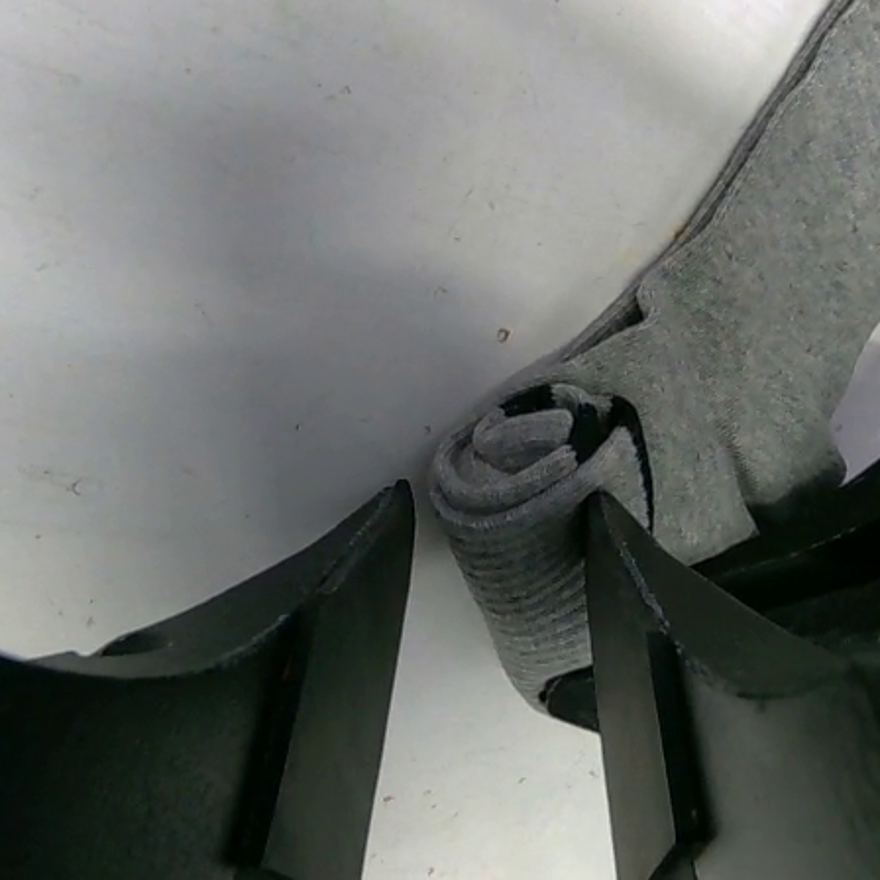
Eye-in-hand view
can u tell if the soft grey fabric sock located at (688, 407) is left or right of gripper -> Right
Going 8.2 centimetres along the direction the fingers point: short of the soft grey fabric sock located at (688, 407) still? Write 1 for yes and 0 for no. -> 0
